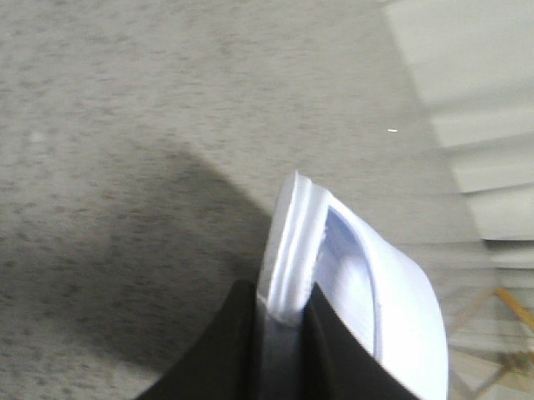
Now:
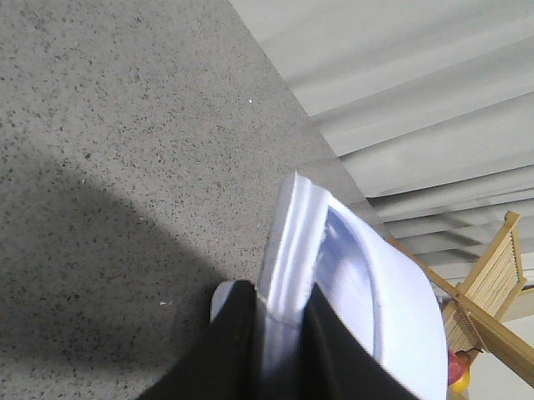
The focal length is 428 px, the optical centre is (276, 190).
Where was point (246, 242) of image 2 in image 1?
hidden
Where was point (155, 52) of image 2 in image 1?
[319, 75]
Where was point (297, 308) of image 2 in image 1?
moved
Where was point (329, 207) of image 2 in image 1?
moved
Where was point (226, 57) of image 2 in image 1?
[378, 81]
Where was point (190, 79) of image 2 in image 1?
[345, 105]
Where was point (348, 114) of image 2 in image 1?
[487, 149]
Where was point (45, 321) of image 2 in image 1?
hidden
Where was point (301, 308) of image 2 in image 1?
moved
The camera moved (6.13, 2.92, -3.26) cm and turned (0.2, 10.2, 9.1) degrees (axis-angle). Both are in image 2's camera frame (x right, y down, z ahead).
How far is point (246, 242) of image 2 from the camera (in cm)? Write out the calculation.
Match in image 1: hidden, so can't triangulate
Depth by eye: about 42.9 cm
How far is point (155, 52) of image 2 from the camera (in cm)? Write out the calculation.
Match in image 1: (319, 75)
Lens distortion: small
Without the rotation = (319, 75) rotated by (-0.2, -10.2, -9.1) degrees = (224, 77)
Shift in x = 224 - 155 = 69 px
Pixels from centre = 224 - 276 = -52 px
Depth = (focal length * move right - pixels from centre * move ahead) / shift = (428 * 6.13 - (-52) * (-3.26)) / 69 = (2623.64 - 169.52) / 69 = 2454.12 / 69 = 35.6 cm
